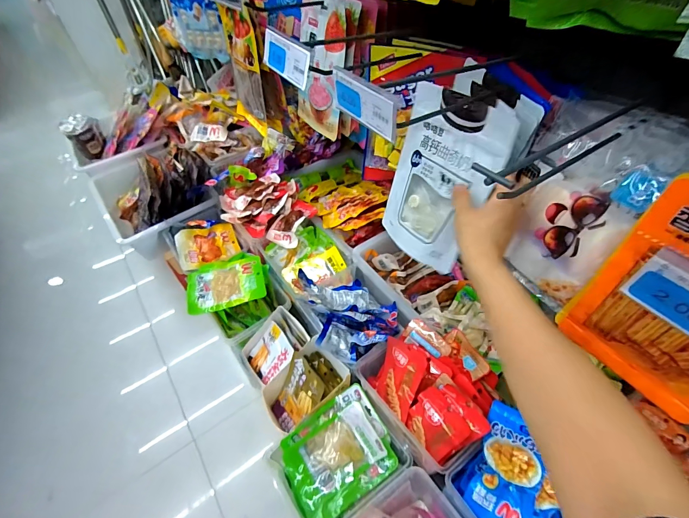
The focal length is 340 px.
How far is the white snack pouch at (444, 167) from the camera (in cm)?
48.6
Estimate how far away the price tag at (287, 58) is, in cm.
40.6
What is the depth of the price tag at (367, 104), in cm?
32.9
